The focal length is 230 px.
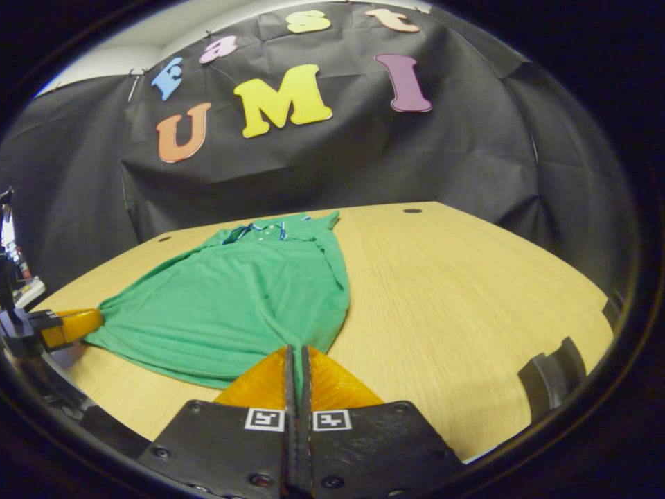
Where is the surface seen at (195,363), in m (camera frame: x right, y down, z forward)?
(-0.103, 0.102, 0.127)

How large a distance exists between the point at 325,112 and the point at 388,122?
0.720 feet

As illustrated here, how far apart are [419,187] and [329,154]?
343mm

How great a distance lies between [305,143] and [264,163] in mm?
167

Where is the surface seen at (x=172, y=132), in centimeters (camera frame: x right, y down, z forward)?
(-65.1, -58.7, 62.9)

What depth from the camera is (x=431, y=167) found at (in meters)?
0.69

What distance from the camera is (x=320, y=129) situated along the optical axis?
655 mm

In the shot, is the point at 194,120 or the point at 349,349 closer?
the point at 349,349

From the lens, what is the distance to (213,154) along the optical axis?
685mm

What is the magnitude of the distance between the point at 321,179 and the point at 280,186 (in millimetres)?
147

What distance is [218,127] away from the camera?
25.34 inches

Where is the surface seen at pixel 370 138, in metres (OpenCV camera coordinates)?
(0.145, -0.428, 0.668)

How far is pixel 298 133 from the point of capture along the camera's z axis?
66.4 cm

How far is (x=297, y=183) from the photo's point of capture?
0.75 metres

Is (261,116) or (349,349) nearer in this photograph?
(349,349)

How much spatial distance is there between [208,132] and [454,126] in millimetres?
922

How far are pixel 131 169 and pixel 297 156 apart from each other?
2.740 feet

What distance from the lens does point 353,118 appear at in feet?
2.07

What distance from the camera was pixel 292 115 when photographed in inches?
25.01

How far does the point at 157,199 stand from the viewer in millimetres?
746
